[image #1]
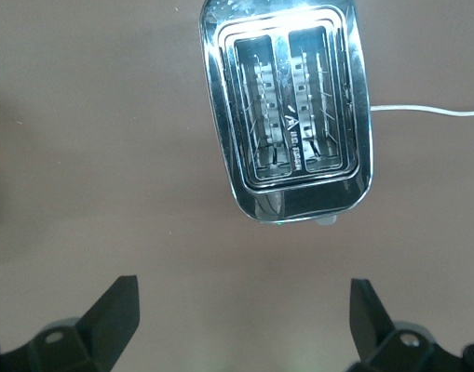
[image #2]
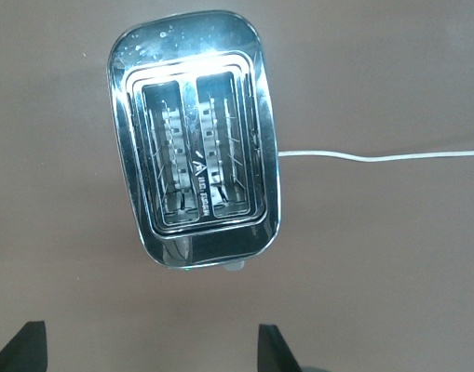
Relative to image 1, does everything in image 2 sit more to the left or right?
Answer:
left
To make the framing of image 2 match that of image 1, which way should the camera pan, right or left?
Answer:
left
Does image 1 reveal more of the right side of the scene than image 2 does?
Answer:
no
